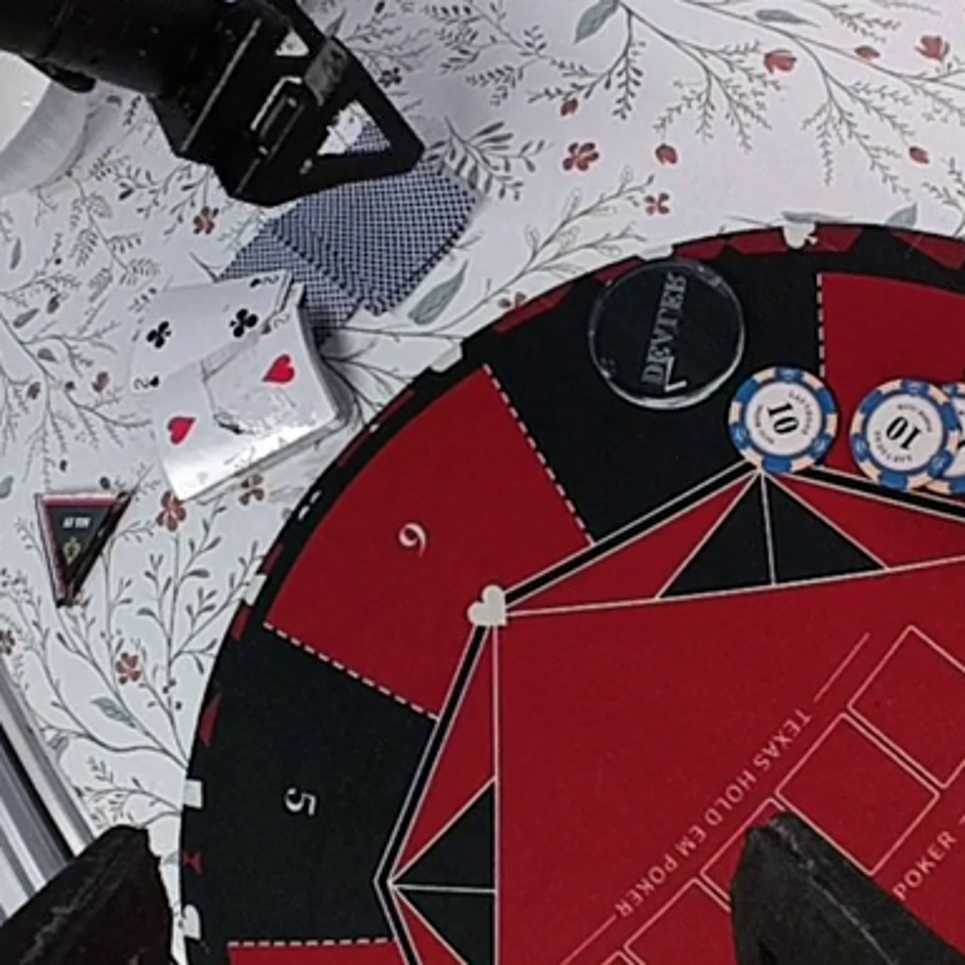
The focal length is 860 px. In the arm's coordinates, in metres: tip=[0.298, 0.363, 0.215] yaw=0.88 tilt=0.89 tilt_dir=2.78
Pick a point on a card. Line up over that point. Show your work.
Card: pixel (192, 322)
Where the gripper would land: (672, 792)
Offset right in the picture ≈ -0.214 m
Offset up in the picture ≈ 0.229 m
Picture right, in the arm's axes = (cos(yaw), sin(yaw)) = (cos(0.88), sin(0.88)) = (0.637, 0.771)
Picture up, in the arm's axes = (-sin(yaw), cos(yaw)) = (-0.771, 0.637)
Move = offset right · picture right + offset up · picture up = -0.214 · (0.637, 0.771) + 0.229 · (-0.771, 0.637) = (-0.313, -0.019) m
New position = tip + move = (0.298, 0.363) + (-0.313, -0.019) = (-0.015, 0.344) m
Distance to move = √((-0.313)² + (-0.019)²) = 0.314 m
Lined up before moving (within 0.02 m)? 0.314 ≥ 0.02, so no
